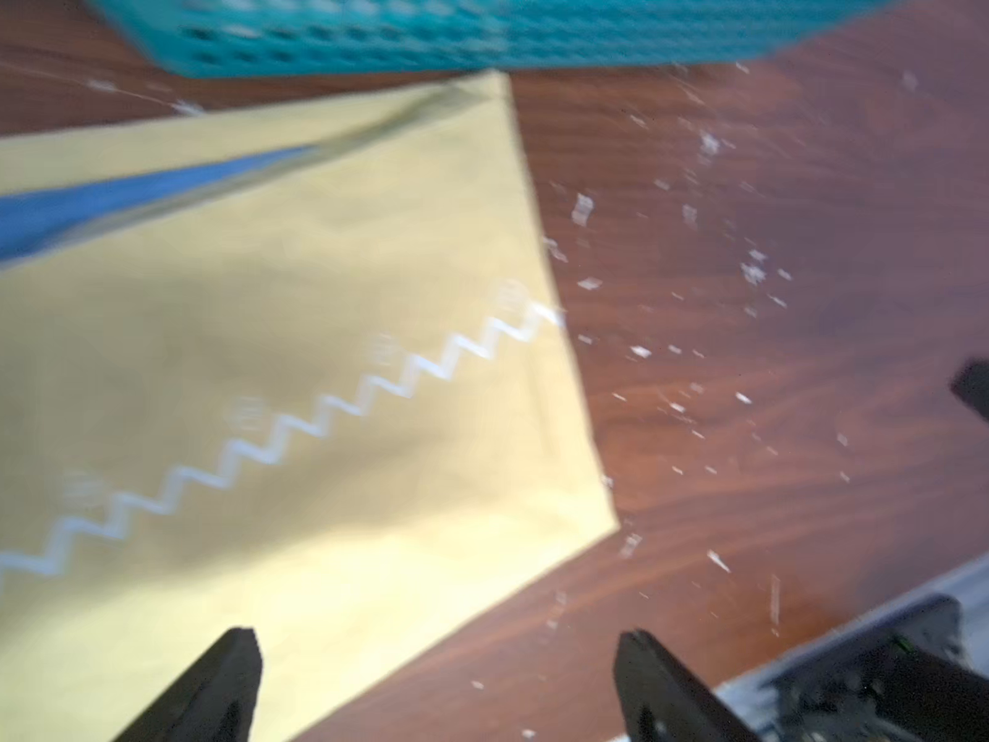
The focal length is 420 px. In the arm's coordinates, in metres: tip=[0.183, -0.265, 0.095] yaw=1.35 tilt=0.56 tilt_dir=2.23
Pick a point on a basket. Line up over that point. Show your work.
Basket: at (202, 37)
Where the gripper would land: (372, 515)
Offset right in the image: about -0.051 m
Offset up in the image: about 0.138 m
Image right, in the arm's axes = (cos(yaw), sin(yaw)) = (cos(1.35), sin(1.35)) = (0.219, 0.976)
Image up, in the arm's axes = (-sin(yaw), cos(yaw)) = (-0.976, 0.219)
Move = offset right * image right + offset up * image up = -0.051 * (0.219, 0.976) + 0.138 * (-0.976, 0.219) = (-0.146, -0.020) m
New position = tip + move = (0.183, -0.265) + (-0.146, -0.020) = (0.037, -0.285) m
Length of the move = sqrt((-0.146)^2 + (-0.020)^2) = 0.147 m
Lined up already (within 0.02 m)? 0.147 >= 0.02, so no
